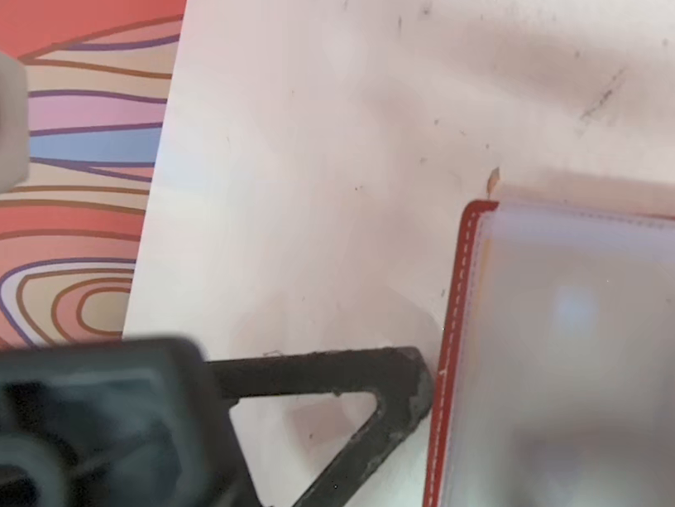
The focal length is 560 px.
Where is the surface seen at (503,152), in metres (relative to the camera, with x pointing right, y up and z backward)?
(0.041, 0.023, -0.131)

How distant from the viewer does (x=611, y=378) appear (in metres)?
0.093

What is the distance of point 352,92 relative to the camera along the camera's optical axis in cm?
20.0

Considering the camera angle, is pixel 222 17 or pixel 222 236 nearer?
pixel 222 236

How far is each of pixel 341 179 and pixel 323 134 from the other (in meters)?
0.023

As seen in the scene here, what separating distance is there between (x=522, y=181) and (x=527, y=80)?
2.3 cm

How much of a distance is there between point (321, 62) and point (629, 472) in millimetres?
180

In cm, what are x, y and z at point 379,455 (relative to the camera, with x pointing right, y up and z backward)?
(1.1, -4.8, -14.3)

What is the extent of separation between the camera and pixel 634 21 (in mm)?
102

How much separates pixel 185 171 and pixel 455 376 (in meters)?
0.266

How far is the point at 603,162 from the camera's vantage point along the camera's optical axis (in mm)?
105

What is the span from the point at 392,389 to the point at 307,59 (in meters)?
0.142

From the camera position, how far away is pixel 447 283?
14.5 cm

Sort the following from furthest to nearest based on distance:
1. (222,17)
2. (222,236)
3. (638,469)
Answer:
1. (222,17)
2. (222,236)
3. (638,469)

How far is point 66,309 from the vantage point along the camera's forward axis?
48.9 centimetres

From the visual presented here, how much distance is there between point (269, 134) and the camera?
26.0cm

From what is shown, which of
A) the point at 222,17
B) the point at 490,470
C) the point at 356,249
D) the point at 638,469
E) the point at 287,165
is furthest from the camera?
the point at 222,17

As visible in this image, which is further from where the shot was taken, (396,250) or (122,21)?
(122,21)

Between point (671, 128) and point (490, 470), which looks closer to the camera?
point (671, 128)

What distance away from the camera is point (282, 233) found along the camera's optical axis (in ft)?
0.774

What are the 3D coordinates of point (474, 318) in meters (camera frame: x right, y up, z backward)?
(0.034, -0.015, -0.133)

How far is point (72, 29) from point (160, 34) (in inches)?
2.02

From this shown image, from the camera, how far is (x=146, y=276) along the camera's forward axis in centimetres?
41.8
